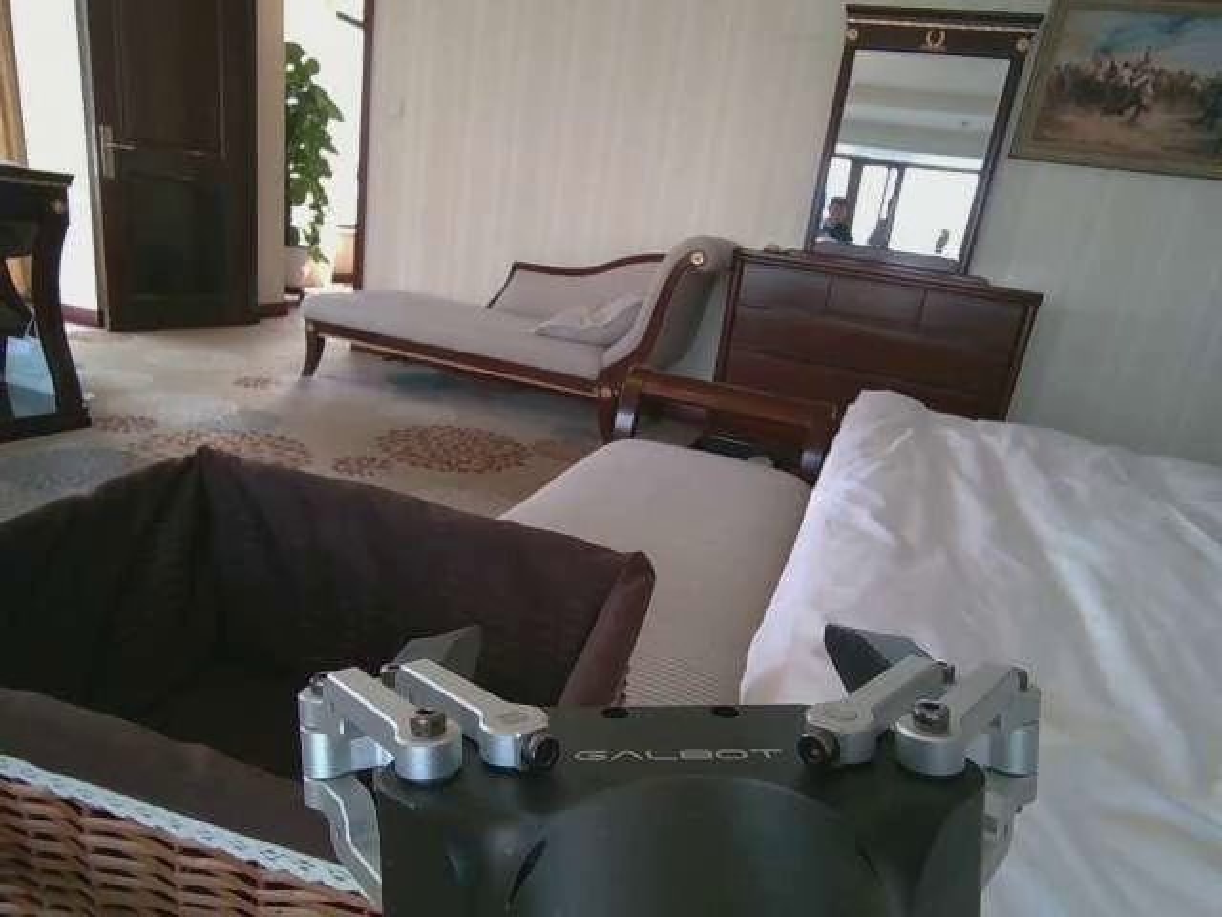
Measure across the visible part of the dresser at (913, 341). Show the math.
Real span ≈ 113.3 cm
Edges: (726, 314), (1022, 358)
Apparent span = √((1022 − 726)² + (358 − 314)²) = 299 px
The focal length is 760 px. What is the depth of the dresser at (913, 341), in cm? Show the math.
Depth = focal length × real span / apparent span = 760 × 113.3 / 299 = 288.0 cm
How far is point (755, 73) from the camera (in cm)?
326.8
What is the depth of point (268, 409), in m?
2.964
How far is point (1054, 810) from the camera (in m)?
0.410
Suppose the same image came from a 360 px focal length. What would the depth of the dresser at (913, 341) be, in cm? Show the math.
Depth = focal length × real span / apparent span = 360 × 113.3 / 299 = 136.4 cm
